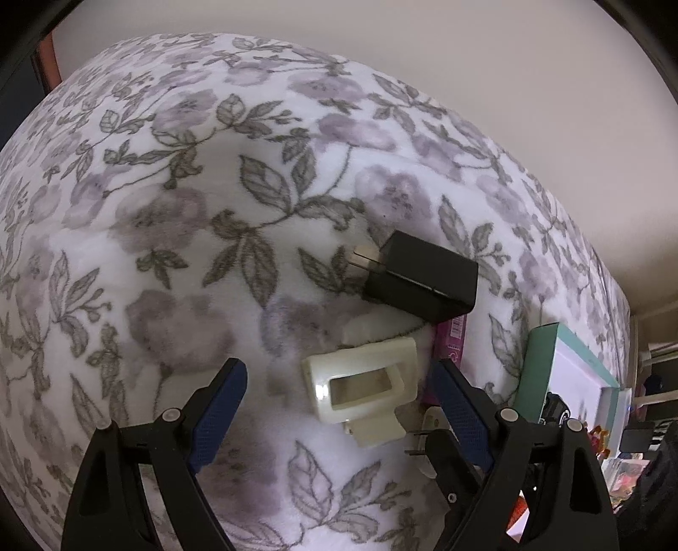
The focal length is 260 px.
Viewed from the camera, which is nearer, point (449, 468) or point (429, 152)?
point (449, 468)

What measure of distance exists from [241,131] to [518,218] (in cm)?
26.3

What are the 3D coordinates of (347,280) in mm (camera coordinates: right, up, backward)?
(5, 6, -151)

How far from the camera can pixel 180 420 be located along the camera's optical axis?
0.214ft

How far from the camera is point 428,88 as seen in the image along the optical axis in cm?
23.5

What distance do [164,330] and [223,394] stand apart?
64mm

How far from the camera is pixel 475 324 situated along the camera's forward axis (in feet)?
0.536

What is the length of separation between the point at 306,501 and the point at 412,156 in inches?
10.23

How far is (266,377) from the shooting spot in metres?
0.127

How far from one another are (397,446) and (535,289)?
183mm

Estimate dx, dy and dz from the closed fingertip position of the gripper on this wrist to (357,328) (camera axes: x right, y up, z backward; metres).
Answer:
(0.011, 0.014, -0.014)

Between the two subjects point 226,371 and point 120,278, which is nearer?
point 226,371

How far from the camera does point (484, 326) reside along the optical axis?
6.48 inches

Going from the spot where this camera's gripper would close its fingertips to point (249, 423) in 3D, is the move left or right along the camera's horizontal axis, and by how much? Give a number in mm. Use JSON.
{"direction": "left", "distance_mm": 46}

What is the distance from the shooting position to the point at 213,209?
0.470 feet

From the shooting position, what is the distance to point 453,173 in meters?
0.200

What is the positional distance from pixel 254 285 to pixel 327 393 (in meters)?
0.070

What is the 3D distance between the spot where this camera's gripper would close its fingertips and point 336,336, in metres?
0.015

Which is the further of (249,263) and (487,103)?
(487,103)

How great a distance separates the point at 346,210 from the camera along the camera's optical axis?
0.535ft

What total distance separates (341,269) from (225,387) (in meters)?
0.092

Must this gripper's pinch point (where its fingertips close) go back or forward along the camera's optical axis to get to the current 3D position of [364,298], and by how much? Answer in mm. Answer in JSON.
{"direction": "forward", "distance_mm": 19}

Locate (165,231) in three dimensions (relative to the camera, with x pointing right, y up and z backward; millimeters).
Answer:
(-107, 37, -132)

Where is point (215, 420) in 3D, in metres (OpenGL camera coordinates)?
(-0.044, -0.046, -0.078)

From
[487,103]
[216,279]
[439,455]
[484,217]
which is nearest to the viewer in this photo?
[439,455]

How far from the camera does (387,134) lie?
194 millimetres

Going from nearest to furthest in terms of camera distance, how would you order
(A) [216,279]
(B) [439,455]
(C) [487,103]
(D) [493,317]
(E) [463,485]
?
(E) [463,485] < (B) [439,455] < (A) [216,279] < (D) [493,317] < (C) [487,103]
